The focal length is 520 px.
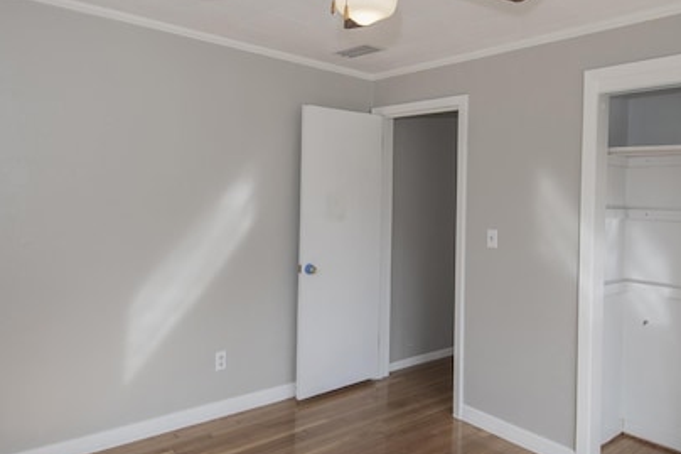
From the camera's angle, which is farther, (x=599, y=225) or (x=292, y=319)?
(x=292, y=319)

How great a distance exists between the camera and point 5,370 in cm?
270

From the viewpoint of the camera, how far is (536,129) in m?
3.16

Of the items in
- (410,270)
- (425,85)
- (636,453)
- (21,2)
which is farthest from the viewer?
(410,270)

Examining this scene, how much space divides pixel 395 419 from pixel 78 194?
246cm

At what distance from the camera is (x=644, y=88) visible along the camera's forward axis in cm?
271

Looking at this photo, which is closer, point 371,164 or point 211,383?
point 211,383

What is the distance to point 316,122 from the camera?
147 inches

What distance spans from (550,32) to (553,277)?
1442mm

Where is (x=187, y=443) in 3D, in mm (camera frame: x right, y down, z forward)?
(-918, 1289, 3168)

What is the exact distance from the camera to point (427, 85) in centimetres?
382

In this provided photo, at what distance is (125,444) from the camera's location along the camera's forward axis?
122 inches

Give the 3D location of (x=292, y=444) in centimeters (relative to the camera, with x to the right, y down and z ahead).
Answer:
(-29, 130, 319)

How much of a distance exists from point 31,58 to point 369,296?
9.12 ft

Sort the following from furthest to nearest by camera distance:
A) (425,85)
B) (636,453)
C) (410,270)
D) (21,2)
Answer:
(410,270), (425,85), (636,453), (21,2)

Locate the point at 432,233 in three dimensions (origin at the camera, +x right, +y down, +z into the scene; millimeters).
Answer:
(845, 54, 4805)

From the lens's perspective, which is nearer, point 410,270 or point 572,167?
point 572,167

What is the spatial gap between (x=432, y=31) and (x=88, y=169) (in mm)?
2151

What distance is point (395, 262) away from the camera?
4507 millimetres

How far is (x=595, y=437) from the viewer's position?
118 inches

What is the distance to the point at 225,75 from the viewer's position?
3406 mm

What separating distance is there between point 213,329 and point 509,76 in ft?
8.28

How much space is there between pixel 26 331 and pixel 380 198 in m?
2.56
